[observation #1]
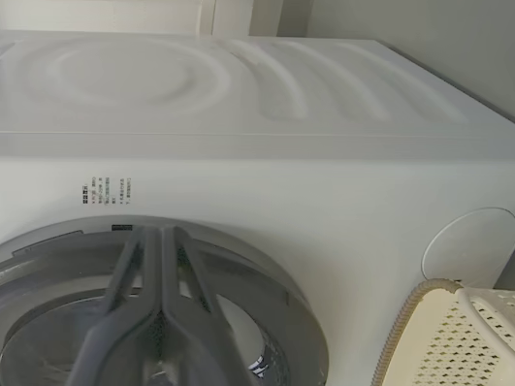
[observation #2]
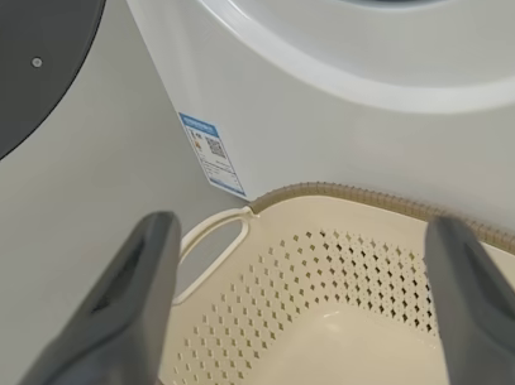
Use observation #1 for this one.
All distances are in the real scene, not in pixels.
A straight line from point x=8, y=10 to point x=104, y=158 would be 76.3 centimeters long.
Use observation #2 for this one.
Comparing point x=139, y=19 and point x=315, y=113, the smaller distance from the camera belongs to point x=315, y=113.
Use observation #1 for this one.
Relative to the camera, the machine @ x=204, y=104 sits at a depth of 50.4 centimeters.
